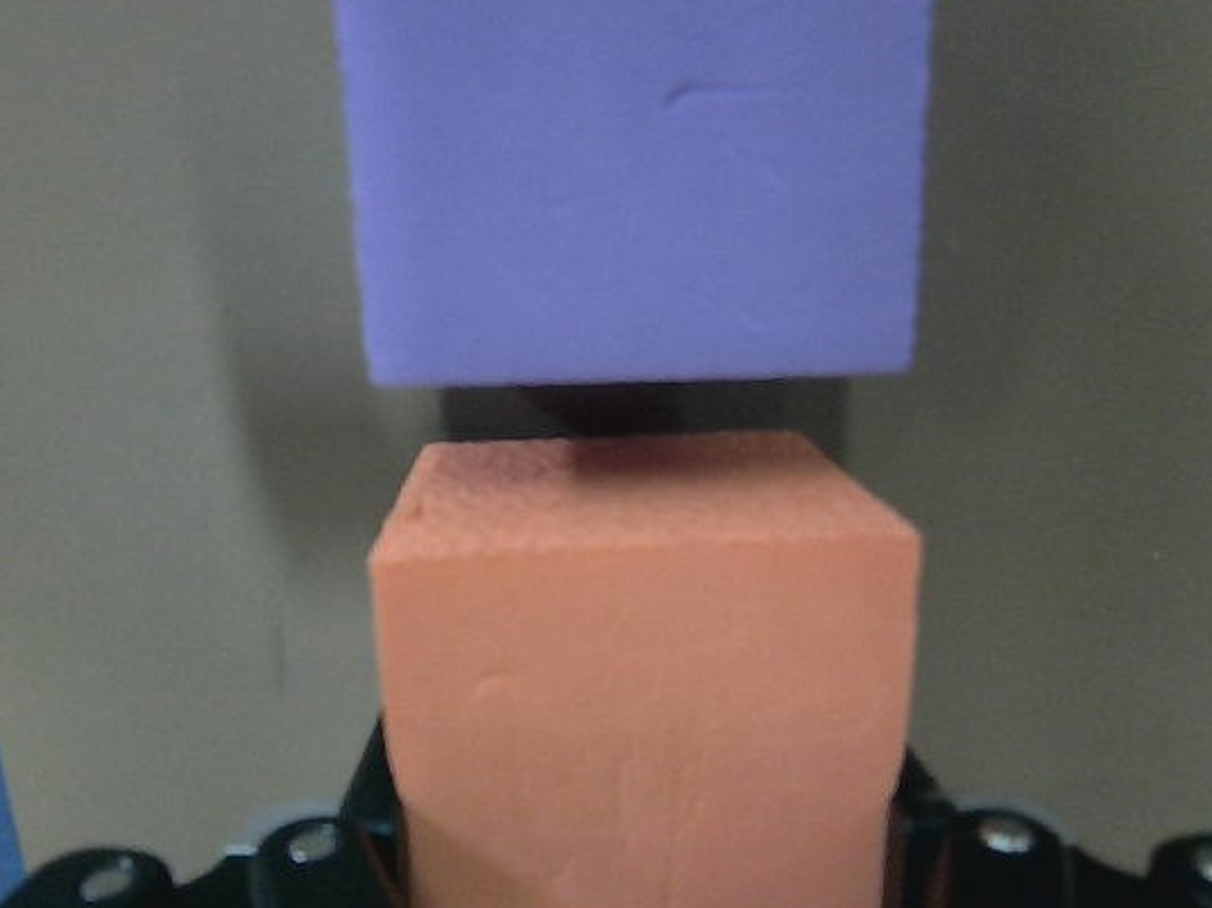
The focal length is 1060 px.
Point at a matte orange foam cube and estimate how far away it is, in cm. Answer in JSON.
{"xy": [635, 684], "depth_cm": 11.2}
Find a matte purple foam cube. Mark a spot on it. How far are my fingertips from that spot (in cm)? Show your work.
Where the fingertips would meet: at (629, 733), depth ≈ 15.9 cm
Matte purple foam cube: at (635, 152), depth ≈ 10.8 cm
Forward = object depth - fingertip depth = 10.8 - 15.9 = -5.1 cm
Right of the fingertips ≈ -0.3 cm
Down from the fingertips ≈ -7.2 cm
Distance = √(forward² + right² + down²) = √((-5.1)² + (-0.3)² + (-7.2)²) = 8.8 cm
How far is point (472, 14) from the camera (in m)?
0.10
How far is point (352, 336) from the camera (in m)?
0.18
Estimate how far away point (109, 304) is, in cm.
17.4
